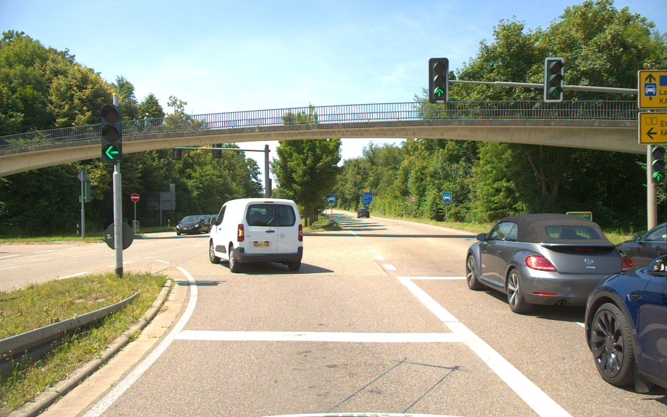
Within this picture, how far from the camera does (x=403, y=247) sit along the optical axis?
23.3m

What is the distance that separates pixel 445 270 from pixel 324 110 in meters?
19.6

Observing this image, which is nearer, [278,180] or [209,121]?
[209,121]

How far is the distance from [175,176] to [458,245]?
61.7 meters

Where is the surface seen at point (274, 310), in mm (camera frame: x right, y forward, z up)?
(-985, 8635, -1550)

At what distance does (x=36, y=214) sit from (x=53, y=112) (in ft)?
37.9

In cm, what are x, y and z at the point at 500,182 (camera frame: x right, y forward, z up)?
(1190, 4146, 158)

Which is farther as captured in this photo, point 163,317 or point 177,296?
point 177,296

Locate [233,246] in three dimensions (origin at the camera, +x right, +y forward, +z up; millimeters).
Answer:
(-2657, 14155, -992)

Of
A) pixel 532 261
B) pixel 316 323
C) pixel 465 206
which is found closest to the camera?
pixel 316 323

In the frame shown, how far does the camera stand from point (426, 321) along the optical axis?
25.8 feet

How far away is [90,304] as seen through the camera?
27.9ft

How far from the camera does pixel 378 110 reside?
105 ft

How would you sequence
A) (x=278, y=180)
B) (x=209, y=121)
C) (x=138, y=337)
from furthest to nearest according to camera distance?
(x=278, y=180), (x=209, y=121), (x=138, y=337)

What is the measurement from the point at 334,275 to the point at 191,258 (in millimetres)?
6738

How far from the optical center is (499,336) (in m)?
6.90

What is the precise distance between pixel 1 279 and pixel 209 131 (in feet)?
71.7

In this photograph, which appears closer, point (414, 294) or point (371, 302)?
point (371, 302)

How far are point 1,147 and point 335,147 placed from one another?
94.3 ft

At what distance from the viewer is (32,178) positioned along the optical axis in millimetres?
45183

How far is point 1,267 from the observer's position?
18.2 m

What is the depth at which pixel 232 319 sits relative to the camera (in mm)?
7876

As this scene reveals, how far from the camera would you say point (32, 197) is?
4754 centimetres
